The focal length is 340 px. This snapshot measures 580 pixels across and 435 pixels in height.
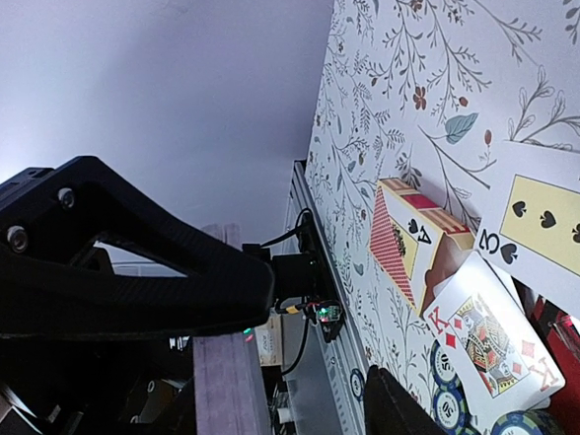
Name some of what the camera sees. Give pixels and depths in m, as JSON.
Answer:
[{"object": "spade card", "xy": [550, 221], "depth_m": 0.117}, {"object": "king face card", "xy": [481, 339], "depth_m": 0.156}]

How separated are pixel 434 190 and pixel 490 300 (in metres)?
0.09

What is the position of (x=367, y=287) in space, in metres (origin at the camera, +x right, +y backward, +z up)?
(0.079, -0.332, -0.071)

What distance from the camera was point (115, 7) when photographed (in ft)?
1.18

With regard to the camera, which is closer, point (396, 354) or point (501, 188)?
point (501, 188)

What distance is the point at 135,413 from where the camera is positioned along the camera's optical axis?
11.3cm

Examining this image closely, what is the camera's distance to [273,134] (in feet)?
1.86

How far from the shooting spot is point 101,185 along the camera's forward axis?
8.9 cm

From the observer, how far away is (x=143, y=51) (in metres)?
0.42

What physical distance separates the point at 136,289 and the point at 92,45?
0.49 metres

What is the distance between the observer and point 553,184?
0.12 metres

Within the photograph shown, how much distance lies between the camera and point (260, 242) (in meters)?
0.76

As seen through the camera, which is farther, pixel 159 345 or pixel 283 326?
pixel 283 326

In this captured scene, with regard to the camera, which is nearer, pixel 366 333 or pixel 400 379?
pixel 400 379

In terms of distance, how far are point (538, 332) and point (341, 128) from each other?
30.3 cm

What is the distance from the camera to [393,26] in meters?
0.24

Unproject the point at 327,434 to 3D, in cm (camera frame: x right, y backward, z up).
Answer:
(6.1, -45.4, -34.2)

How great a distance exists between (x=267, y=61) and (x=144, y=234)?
45.3 centimetres
